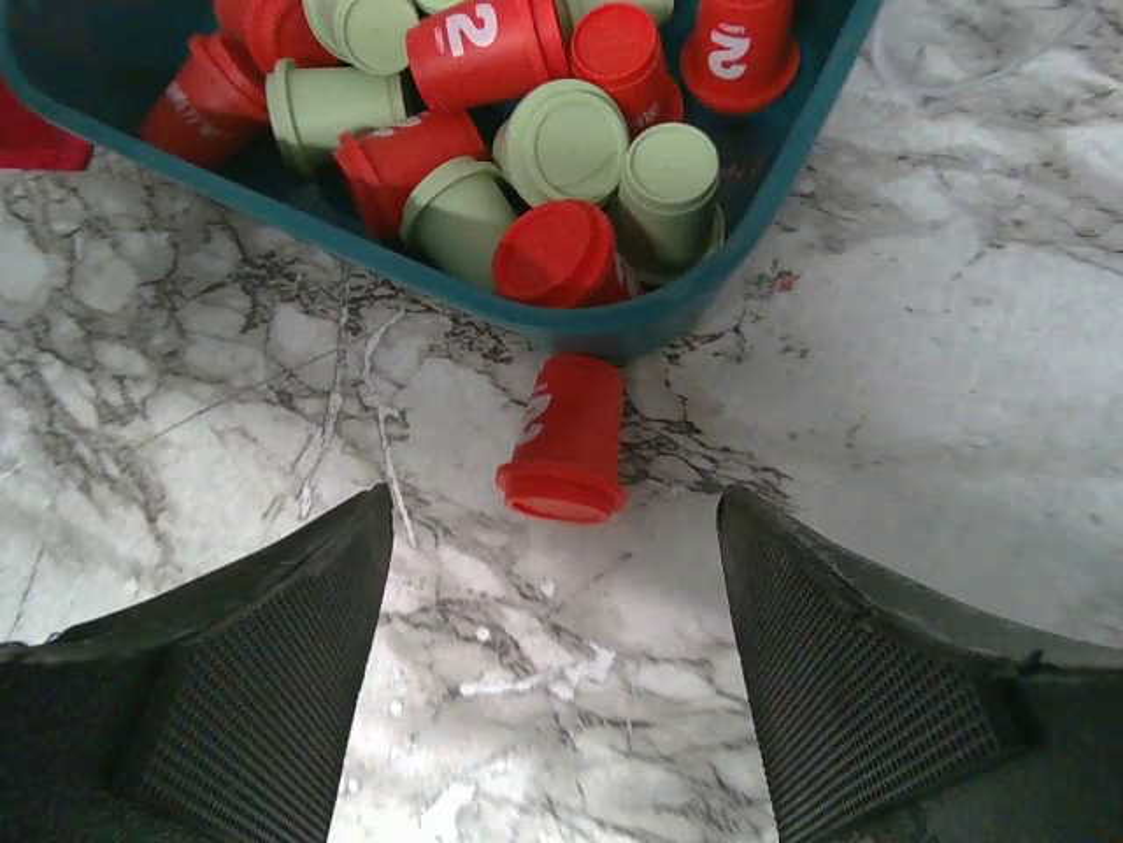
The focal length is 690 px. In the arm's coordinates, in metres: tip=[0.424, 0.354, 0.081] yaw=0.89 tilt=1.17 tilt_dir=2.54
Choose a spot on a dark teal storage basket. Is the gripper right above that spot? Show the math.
Dark teal storage basket: pixel (88, 62)
Going straight down, the gripper lands at: (583, 541)
Gap right in the picture: about -0.157 m
Gap up in the picture: about 0.154 m
Picture right, in the arm's axes = (cos(yaw), sin(yaw)) = (cos(0.89), sin(0.89)) = (0.629, 0.777)
Picture up, in the arm's axes = (-sin(yaw), cos(yaw)) = (-0.777, 0.629)
Move = gap right * picture right + gap up * picture up = -0.157 * (0.629, 0.777) + 0.154 * (-0.777, 0.629) = (-0.218, -0.025) m
Goal = tip + move = (0.424, 0.354) + (-0.218, -0.025) = (0.206, 0.329) m
Distance to move = sqrt((-0.218)^2 + (-0.025)^2) = 0.219 m
Lined up (within 0.02 m)? 0.219 >= 0.02, so no
